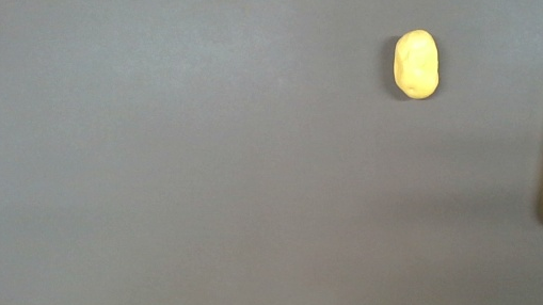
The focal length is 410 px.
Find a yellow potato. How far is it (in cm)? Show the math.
Pixel: (415, 62)
Edge pixels: (416, 30), (416, 98)
Size in pixels = 98 - 30 = 68 px
True size ~ 9.0 cm
Distance = focal length * true size / size in pixels = 410 * 9.0 / 68 = 54.3 cm
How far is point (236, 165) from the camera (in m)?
0.651
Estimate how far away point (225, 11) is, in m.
0.603
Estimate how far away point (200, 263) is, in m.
0.691
